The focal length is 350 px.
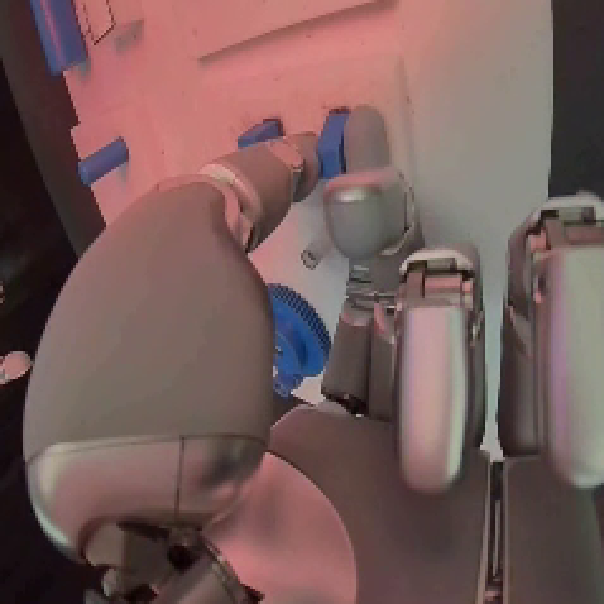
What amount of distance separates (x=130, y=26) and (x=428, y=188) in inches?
7.22

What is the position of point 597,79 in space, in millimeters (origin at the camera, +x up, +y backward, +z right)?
(50, -73, 93)

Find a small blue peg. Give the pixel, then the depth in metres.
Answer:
(329, 140), 0.115 metres

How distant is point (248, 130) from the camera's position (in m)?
0.146

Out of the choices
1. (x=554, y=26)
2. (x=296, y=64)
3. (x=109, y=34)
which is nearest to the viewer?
(x=554, y=26)

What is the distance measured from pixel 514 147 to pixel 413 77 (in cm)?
4.1

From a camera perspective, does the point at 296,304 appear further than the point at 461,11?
Yes

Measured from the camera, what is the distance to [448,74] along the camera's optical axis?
0.099 metres

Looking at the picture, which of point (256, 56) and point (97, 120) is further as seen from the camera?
point (97, 120)

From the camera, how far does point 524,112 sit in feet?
0.302

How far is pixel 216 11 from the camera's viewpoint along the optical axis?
127 mm

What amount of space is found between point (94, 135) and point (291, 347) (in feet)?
0.738

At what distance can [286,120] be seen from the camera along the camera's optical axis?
137 mm

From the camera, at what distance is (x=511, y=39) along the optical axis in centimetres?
8.1

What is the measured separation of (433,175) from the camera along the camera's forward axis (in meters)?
0.122

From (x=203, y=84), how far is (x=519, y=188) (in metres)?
0.156

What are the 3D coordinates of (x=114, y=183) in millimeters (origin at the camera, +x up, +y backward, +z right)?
(77, -267, -165)

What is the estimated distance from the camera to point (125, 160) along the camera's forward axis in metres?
0.233
